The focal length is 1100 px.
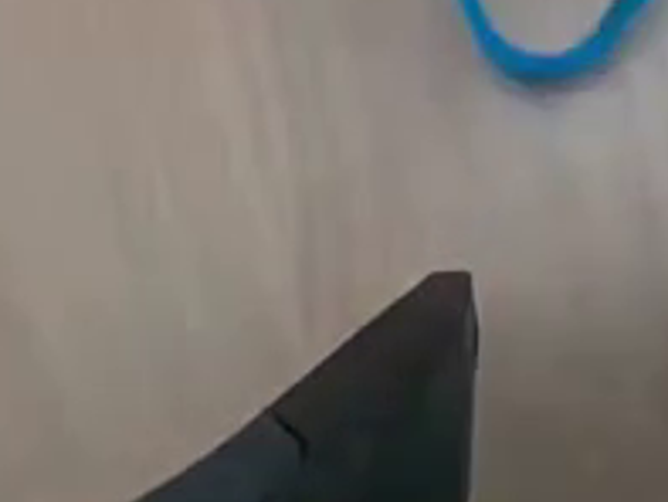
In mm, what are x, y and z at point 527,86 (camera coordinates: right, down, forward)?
(22, -18, 120)

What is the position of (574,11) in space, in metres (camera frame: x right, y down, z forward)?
(0.027, -0.027, 0.119)

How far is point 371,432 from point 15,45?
0.292ft

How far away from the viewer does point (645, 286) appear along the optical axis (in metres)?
0.114

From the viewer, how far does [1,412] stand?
0.455 feet

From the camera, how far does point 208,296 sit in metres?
0.131

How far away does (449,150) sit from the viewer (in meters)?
0.123

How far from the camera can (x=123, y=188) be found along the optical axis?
13.6cm

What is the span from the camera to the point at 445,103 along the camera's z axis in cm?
12.3

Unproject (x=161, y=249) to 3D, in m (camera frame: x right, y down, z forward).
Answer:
(-0.019, -0.001, 0.134)

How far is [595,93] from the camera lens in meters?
0.117

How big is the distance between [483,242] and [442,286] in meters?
0.019

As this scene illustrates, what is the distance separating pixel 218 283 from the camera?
13.1cm

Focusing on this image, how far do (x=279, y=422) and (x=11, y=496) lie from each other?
0.234ft

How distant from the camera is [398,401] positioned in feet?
0.255

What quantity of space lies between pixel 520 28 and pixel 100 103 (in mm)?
52

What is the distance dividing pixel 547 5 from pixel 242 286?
0.154 ft
